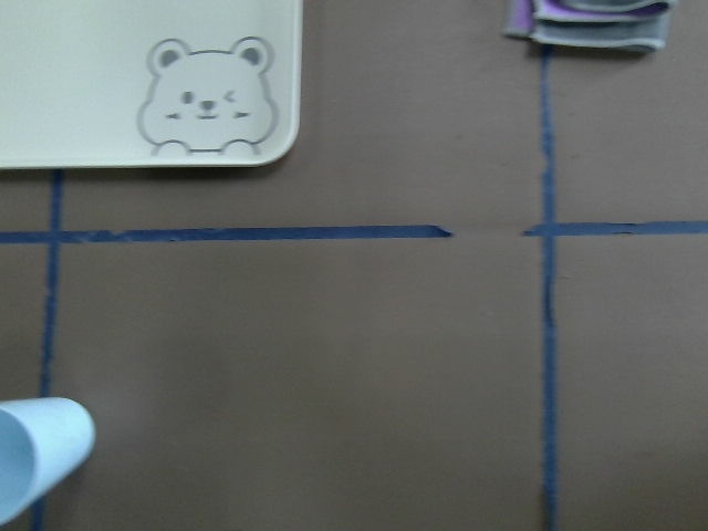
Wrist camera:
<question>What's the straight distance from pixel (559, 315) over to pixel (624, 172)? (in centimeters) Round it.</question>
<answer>That's roughly 12 centimeters.</answer>
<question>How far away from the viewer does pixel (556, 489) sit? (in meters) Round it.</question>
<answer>About 0.38 meters from the camera.</answer>
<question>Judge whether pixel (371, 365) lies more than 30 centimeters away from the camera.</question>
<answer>Yes.</answer>
